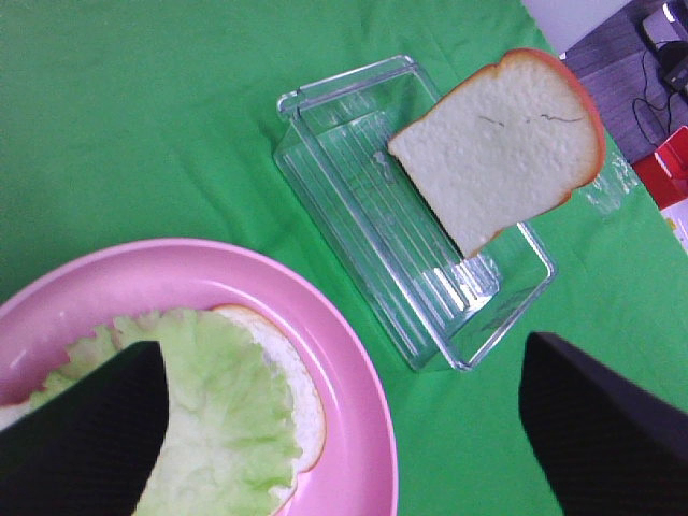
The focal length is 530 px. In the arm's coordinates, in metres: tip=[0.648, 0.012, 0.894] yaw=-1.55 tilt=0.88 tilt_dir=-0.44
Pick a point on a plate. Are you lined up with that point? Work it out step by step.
Plate: at (132, 278)
Where the gripper would land if it went straight down: (178, 414)
Error right in the image ≈ -0.027 m
Error up in the image ≈ 0.063 m
Image right, in the arm's axes = (cos(yaw), sin(yaw)) = (cos(-1.55), sin(-1.55)) = (0.021, -1.000)
Image up, in the arm's axes = (-sin(yaw), cos(yaw)) = (1.000, 0.021)
Move = error right × image right + error up × image up = -0.027 × (0.021, -1.000) + 0.063 × (1.000, 0.021) = (0.062, 0.028) m
New position = tip + move = (0.648, 0.012) + (0.062, 0.028) = (0.710, 0.040) m
Length of the move = √(0.062² + 0.028²) = 0.068 m
Lined up (within 0.02 m)? 0.068 ≥ 0.02, so no
